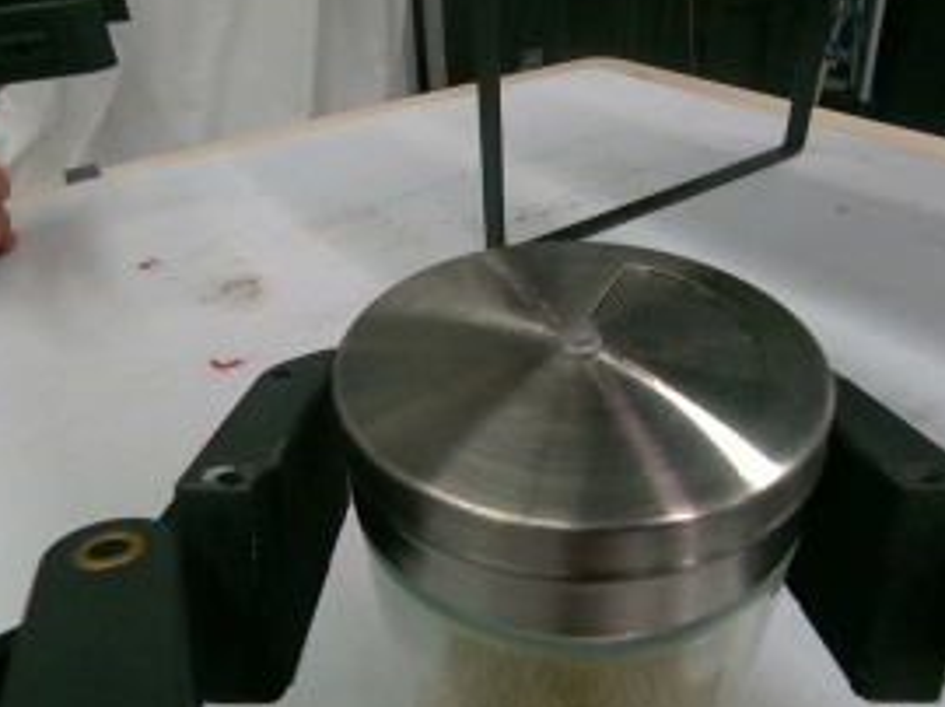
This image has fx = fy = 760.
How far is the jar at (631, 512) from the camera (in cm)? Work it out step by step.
True size ≈ 4.2 cm
Opposite edges: (358, 512), (796, 512)
Apparent size = 796 − 358 = 438 px
Distance = focal length × true size / apparent size = 760 × 4.2 / 438 = 7.3 cm
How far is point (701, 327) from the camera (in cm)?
8.7
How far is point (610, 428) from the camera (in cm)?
7.3
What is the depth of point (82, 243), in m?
0.348
